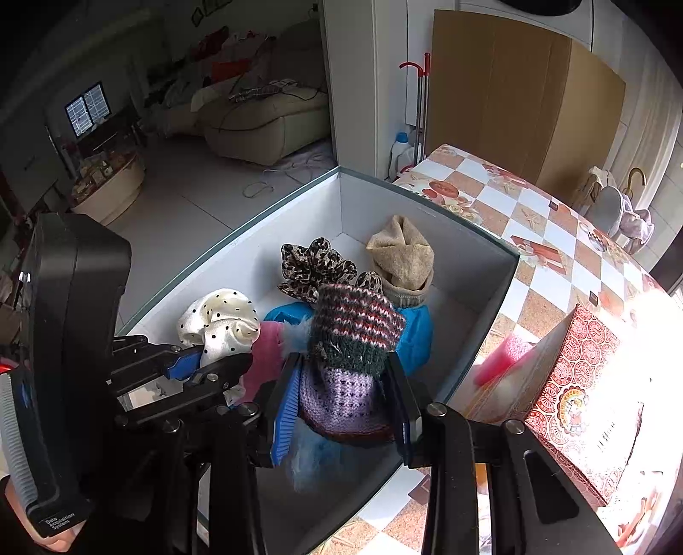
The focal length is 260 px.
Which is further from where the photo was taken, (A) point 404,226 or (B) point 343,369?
(A) point 404,226

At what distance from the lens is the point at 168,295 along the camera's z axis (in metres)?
0.180

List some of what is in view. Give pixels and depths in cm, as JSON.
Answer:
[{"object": "white box", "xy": [470, 273], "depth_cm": 23.5}, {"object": "striped knit hat", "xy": [350, 342], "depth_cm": 10.6}]

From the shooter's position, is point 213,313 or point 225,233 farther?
point 225,233

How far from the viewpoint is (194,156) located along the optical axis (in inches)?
72.08

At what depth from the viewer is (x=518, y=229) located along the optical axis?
33.7cm

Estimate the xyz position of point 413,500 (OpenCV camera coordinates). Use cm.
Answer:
(5.9, 17.6, 16.5)

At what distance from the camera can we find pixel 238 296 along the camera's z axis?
0.187 metres

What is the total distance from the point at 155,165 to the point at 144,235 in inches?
49.48

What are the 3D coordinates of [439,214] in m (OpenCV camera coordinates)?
(0.087, -0.070, 0.220)

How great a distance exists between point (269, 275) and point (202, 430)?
0.711 ft

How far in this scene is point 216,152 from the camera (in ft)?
4.871

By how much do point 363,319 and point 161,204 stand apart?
1945 mm

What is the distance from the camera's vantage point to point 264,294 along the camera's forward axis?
0.922ft

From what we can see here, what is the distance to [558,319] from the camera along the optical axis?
0.813 feet

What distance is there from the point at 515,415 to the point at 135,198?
2.489 meters

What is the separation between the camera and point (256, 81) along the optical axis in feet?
5.053

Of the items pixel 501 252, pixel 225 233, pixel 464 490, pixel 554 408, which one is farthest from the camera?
pixel 225 233
